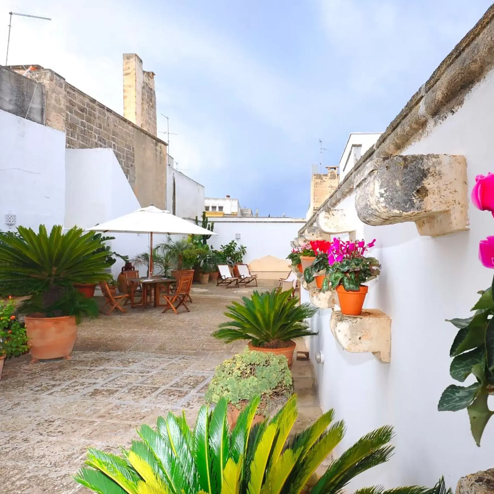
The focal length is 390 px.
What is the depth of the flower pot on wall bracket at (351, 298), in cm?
172.8
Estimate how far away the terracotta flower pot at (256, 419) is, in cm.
282.8
